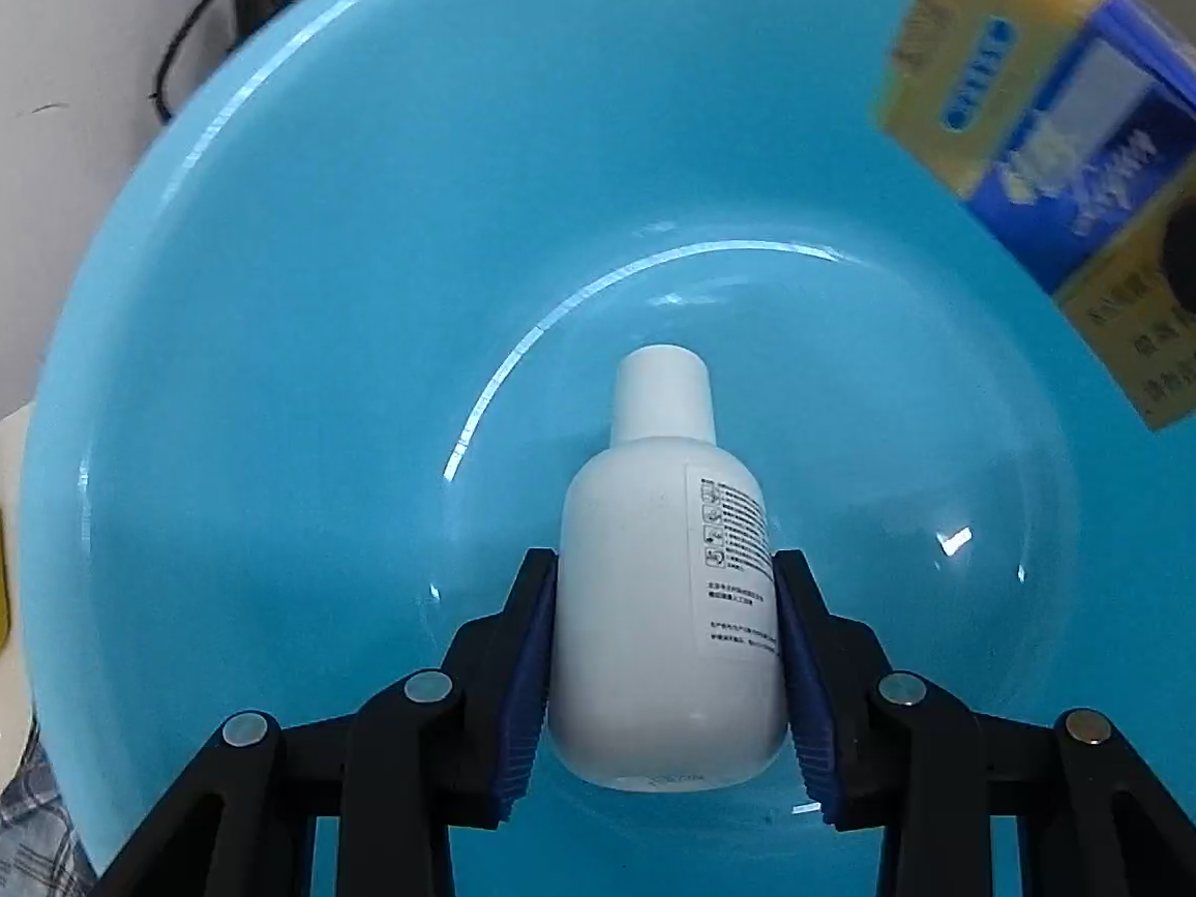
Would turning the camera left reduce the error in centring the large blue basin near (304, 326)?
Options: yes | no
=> yes
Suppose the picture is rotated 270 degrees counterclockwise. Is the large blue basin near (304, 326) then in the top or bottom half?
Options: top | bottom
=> top
